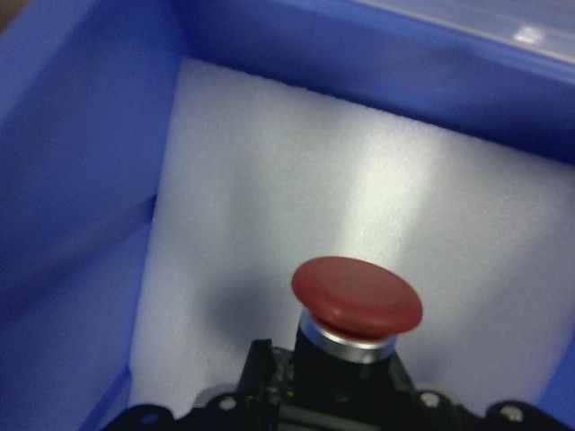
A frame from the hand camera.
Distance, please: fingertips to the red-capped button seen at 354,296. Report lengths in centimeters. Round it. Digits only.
5
